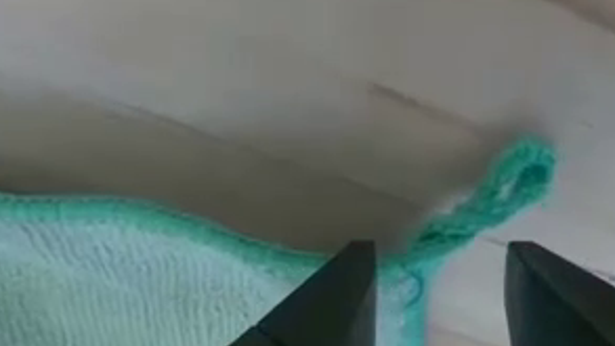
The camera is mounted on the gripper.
Query: Relative to the camera, is the point at x=315, y=244 farther off than the point at x=328, y=298? Return a boolean.
Result: True
Query: distance from camera to the point at x=582, y=315?
Result: ~74 millimetres
Query: Going by depth from the camera, is the point at x=401, y=307 the nearer one relative to the point at x=74, y=24? Return a boolean.
Result: False
Query: Give an estimate of the distance between the point at x=315, y=244 and the point at x=582, y=315.
Result: ~67 millimetres
